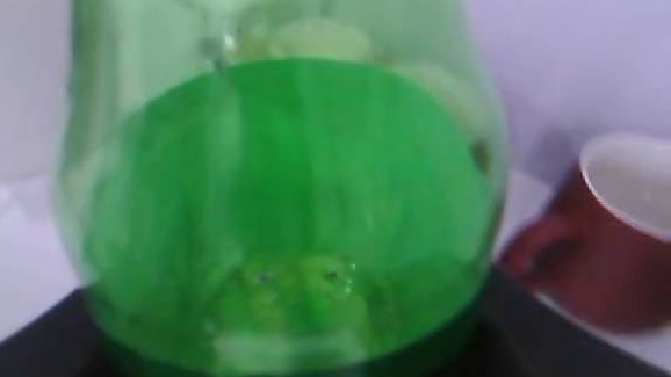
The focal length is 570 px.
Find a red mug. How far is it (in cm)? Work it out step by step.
Pixel: (594, 254)
Opposite edges: (585, 147), (585, 321)
Size in pixels = 321 - 147 = 174 px
Real size ≈ 10.1 cm
Distance = focal length × real size / size in pixels = 570 × 10.1 / 174 = 33.1 cm
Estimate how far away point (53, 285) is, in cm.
37.0
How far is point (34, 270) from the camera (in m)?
0.380
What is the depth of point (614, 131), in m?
0.380
